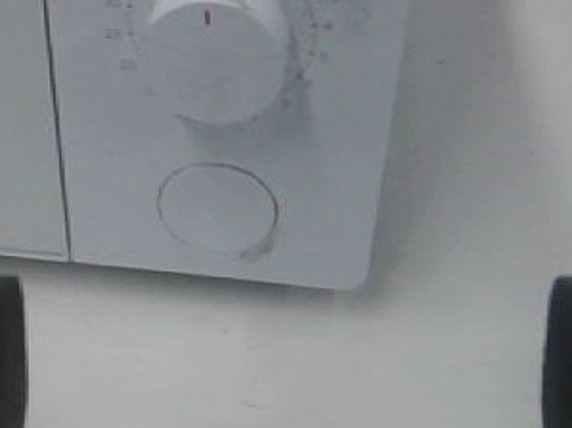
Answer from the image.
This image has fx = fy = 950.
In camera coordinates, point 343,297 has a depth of 32.4 cm.
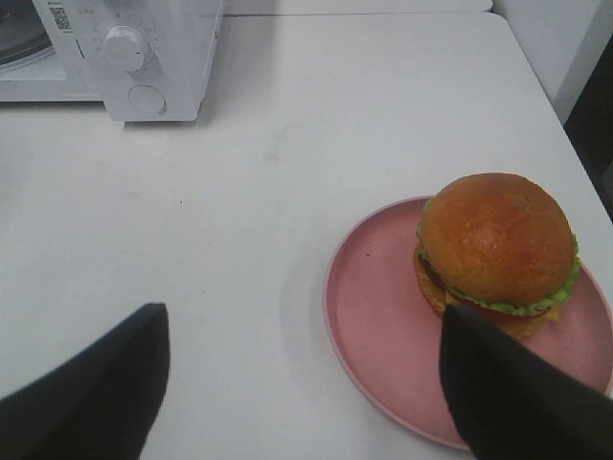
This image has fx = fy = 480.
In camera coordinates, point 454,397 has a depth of 11.3 cm.
